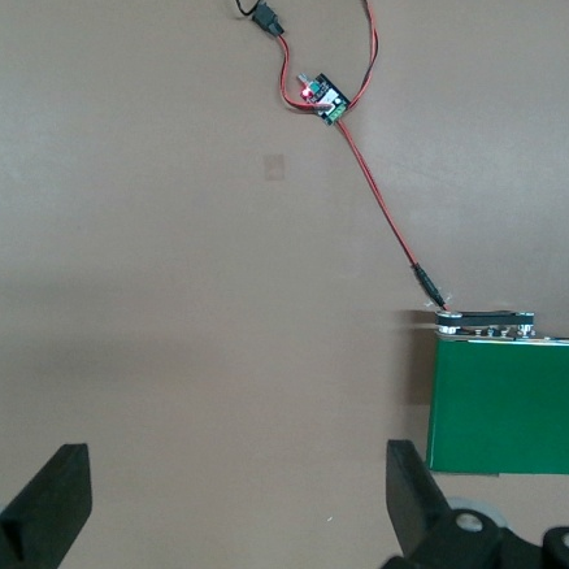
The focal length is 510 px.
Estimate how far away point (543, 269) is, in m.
0.605
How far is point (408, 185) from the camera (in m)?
0.589
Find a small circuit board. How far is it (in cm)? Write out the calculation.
Pixel: (318, 91)
Opposite edges: (302, 74), (341, 116)
Size in the image = sqrt((341 - 302)^2 + (116 - 74)^2) = 57 px
True size ≈ 6.5 cm
Depth = focal length * true size / size in the image = 510 * 6.5 / 57 = 58.2 cm
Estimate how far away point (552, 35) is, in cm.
57.6
